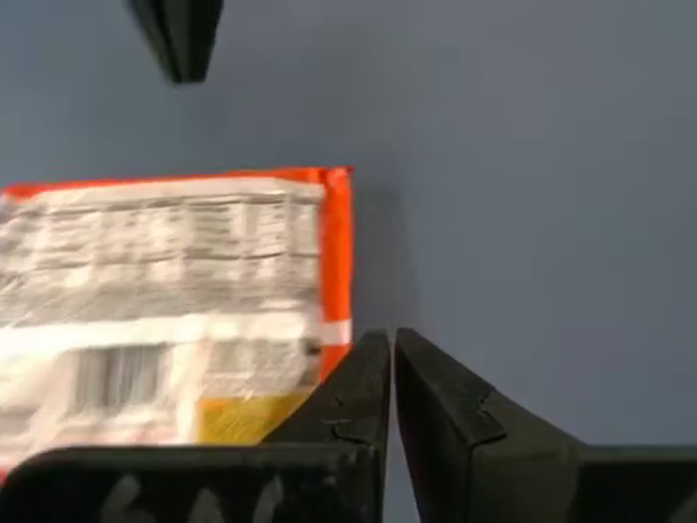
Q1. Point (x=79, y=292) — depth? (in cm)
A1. 15.2 centimetres.

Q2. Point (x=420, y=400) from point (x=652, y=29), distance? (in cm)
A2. 23.2 centimetres.

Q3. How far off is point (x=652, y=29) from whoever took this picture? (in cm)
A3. 21.9 centimetres.

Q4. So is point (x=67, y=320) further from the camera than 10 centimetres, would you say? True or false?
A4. True.

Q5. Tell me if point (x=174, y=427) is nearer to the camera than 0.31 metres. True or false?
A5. True.

